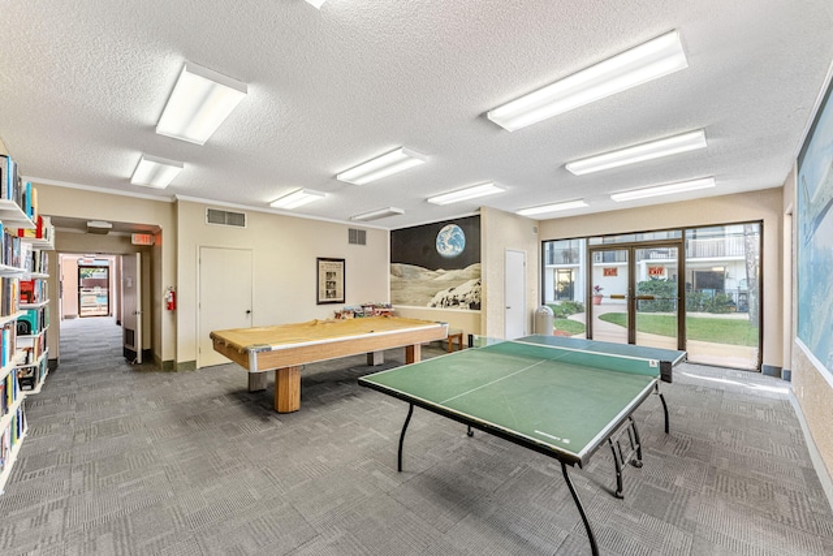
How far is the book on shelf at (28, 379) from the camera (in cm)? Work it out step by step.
Opposite edges: (28, 366), (28, 391)
Real size ~ 28.2 cm
Size in the image = 391 - 366 = 25 px
Focal length ~ 340 px
Distance from the camera = focal length * real size / size in the image = 340 * 28.2 / 25 = 383.5 cm
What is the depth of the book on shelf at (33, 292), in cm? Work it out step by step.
Opposite edges: (19, 291), (47, 291)
Real size ~ 29.9 cm
Size in the image = 47 - 19 = 28 px
Distance from the camera = focal length * real size / size in the image = 340 * 29.9 / 28 = 363.1 cm
